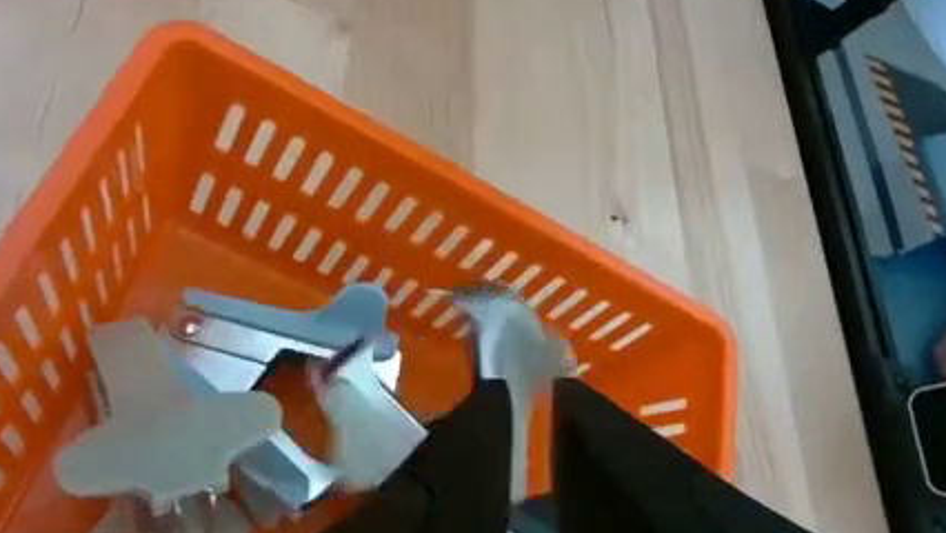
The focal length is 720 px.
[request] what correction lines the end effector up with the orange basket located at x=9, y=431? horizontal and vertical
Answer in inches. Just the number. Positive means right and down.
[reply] [-3.6, 0.5]
